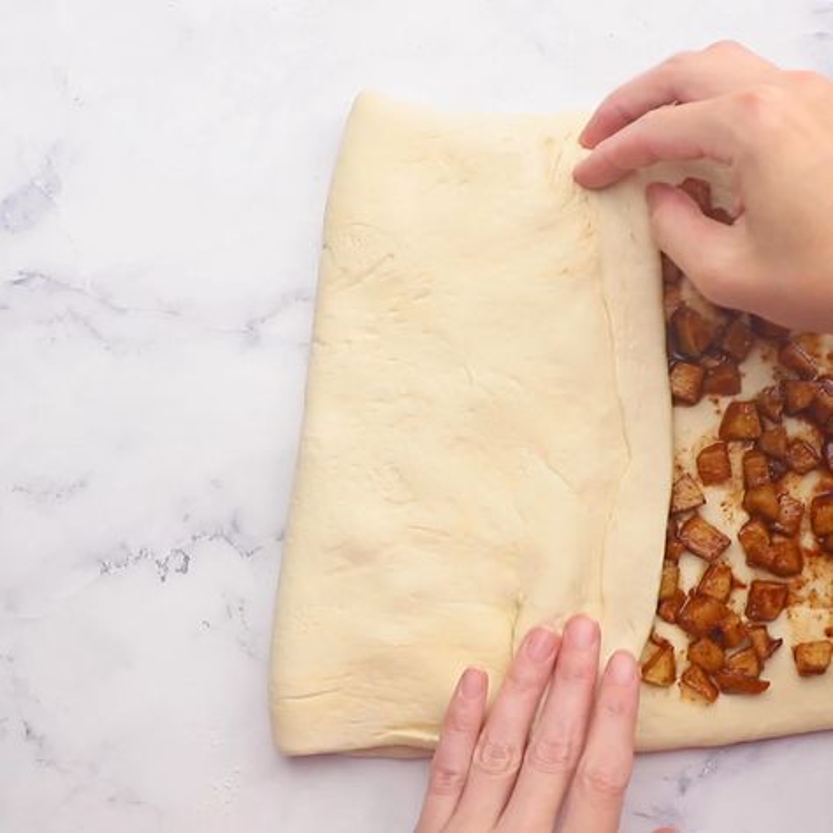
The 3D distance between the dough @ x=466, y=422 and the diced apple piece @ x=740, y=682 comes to 13.9 cm.
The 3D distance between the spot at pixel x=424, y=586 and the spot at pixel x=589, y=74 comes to 21.9 cm.
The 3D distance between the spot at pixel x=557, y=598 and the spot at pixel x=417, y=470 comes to 6.9 cm.
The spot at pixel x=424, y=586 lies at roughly 63.1 cm from the camera.
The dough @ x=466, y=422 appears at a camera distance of 63.5 cm.
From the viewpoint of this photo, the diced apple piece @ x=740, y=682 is 64.0 cm away.
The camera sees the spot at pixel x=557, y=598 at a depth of 63.2 cm.
